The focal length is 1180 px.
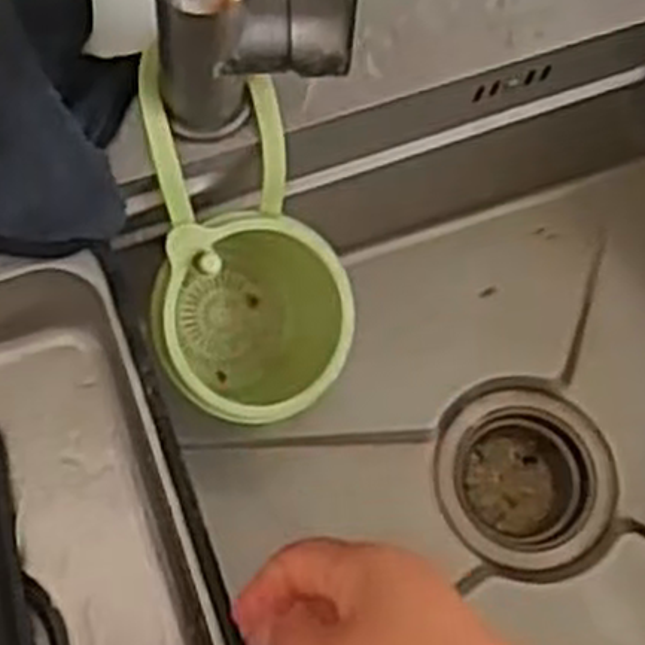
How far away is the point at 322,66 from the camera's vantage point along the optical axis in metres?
0.50

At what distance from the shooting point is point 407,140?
1.991 ft

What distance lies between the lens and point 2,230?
0.53 metres

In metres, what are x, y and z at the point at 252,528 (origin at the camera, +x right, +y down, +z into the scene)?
(-0.043, 0.123, 0.724)

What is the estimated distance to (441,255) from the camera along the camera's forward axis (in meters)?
0.75

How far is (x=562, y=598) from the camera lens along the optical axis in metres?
0.70

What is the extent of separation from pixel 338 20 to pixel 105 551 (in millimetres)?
283

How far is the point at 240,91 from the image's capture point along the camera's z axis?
1.822 feet

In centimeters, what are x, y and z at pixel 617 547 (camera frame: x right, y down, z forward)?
(17.1, 13.0, 71.9)

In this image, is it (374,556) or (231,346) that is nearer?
(374,556)

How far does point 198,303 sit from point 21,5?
18.4 centimetres

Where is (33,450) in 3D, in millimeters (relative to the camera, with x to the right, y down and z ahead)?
(-147, 65, 599)

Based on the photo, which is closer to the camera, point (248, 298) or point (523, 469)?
point (248, 298)

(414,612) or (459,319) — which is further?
(459,319)

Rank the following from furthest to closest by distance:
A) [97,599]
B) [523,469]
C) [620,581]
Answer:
[523,469] → [620,581] → [97,599]

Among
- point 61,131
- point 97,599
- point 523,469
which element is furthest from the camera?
point 523,469

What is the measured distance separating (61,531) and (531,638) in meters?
0.28

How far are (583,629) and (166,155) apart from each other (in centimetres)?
36.0

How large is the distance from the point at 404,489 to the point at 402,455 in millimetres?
20

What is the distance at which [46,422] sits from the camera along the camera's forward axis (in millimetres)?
599

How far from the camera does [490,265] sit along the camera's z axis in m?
0.76

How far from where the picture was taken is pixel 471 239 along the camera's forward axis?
29.71 inches

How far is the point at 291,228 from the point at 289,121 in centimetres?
5.5
